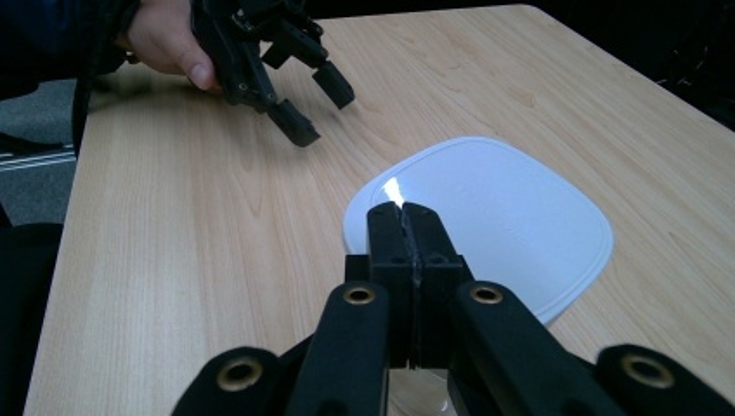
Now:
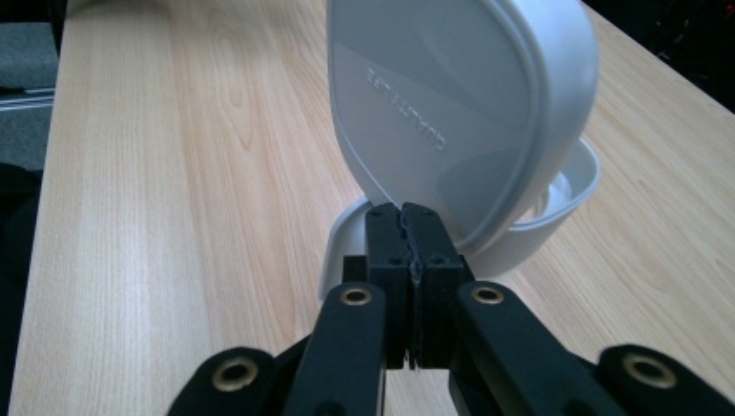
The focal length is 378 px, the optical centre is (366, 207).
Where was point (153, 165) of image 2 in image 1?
[164, 236]
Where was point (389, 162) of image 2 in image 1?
hidden
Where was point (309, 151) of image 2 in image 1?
[318, 215]
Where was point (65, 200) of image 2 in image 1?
[77, 276]
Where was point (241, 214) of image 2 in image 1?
[249, 285]
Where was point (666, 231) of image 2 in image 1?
[705, 290]
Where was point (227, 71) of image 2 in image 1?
[240, 136]
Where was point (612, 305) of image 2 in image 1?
hidden
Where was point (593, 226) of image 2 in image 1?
[621, 286]
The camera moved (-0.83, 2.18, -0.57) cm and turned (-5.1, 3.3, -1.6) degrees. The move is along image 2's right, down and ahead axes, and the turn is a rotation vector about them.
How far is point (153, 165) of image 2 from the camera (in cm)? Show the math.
Same point in image 1: (164, 236)
Lens distortion: small
Corrected for the turn = (164, 236) rotated by (5.1, -3.3, 1.6) degrees = (135, 197)
Parallax in y = 197 - 165 = 32 px
Pixels from centre = 197 - 207 = -10 px
Depth = (focal length * move down - pixels from centre * move ahead) / parallax = (378 * 2.18 - (-10) * (-0.57)) / 32 = (824.04 - 5.7) / 32 = 818.34 / 32 = 25.6 cm
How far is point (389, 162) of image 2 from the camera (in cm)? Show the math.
Same point in image 1: hidden, so can't triangulate
Estimated depth ≈ 13.6 cm
